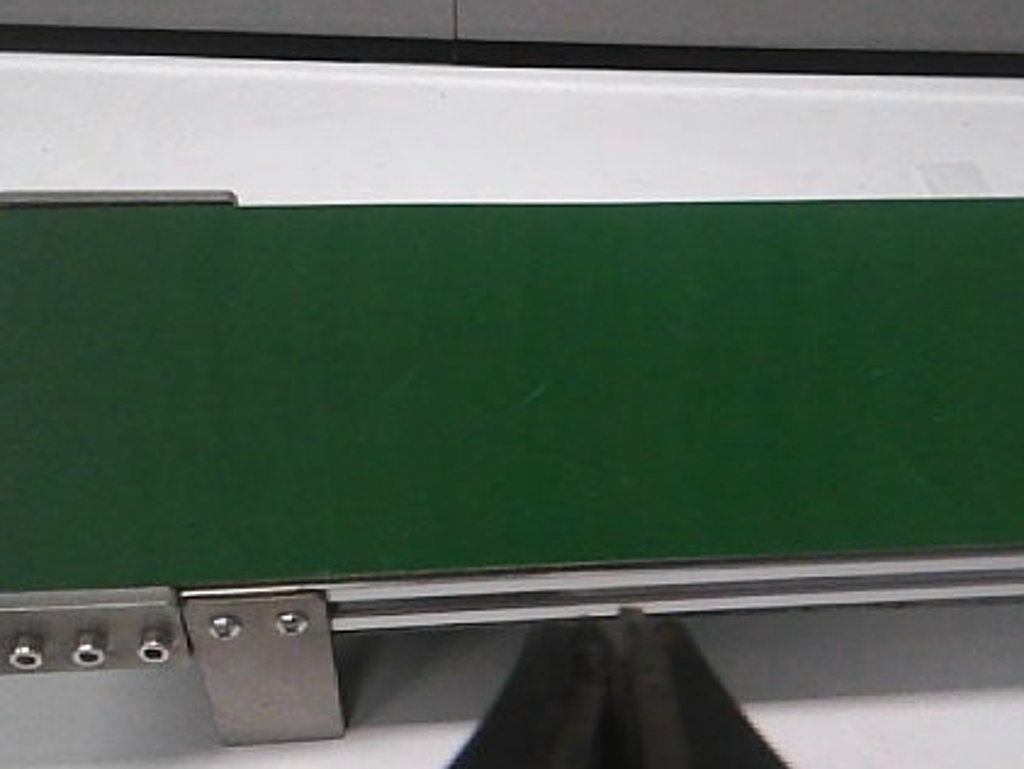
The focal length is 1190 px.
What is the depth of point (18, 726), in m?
0.333
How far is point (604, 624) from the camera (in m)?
0.117
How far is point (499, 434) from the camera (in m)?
0.327
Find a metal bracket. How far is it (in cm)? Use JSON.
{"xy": [259, 646], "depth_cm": 29.9}
